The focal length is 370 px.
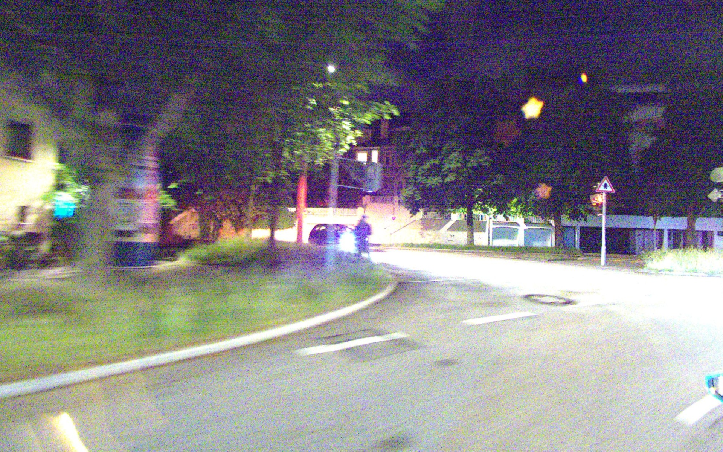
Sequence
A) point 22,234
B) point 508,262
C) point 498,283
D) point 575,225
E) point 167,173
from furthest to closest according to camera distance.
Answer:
point 575,225 > point 167,173 > point 508,262 > point 22,234 > point 498,283

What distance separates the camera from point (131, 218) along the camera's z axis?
9.60m

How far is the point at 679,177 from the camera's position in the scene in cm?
2370

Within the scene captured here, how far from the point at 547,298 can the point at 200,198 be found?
20240mm

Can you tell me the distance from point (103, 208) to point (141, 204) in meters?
4.33

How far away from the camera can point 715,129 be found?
23.1 meters

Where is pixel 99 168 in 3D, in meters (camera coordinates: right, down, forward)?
(-3.97, -0.86, 5.57)

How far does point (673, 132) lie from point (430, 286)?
2553 centimetres

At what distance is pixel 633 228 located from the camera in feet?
122

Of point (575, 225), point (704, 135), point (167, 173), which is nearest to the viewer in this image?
point (167, 173)

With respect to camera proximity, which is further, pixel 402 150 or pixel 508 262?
pixel 402 150

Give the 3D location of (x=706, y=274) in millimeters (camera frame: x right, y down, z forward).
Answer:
(12266, 1583, 13271)

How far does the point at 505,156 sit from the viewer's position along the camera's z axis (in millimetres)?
26236

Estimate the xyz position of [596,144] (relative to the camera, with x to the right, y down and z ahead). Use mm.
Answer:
(14816, -5166, 23648)

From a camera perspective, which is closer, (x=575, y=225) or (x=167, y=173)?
(x=167, y=173)

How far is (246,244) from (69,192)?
6.59 meters

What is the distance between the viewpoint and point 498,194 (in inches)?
981

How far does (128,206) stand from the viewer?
955cm

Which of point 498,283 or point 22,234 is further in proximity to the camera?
point 22,234

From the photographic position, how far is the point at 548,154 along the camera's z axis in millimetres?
24165

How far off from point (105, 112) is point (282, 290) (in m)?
3.98

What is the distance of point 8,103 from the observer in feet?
39.1

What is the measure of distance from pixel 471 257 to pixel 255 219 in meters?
28.2
